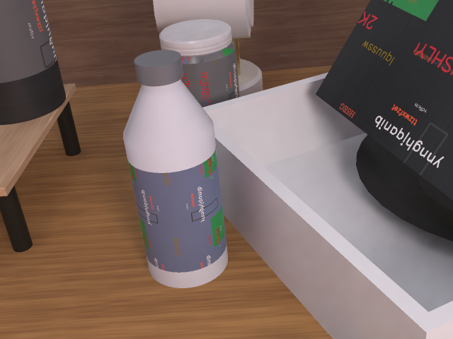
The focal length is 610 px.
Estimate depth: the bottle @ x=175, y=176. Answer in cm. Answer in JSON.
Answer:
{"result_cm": 39.7}
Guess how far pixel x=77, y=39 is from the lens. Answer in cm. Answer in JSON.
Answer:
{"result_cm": 102.2}
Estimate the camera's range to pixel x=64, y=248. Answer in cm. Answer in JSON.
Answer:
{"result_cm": 50.0}
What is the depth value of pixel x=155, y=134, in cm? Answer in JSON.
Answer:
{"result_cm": 38.7}
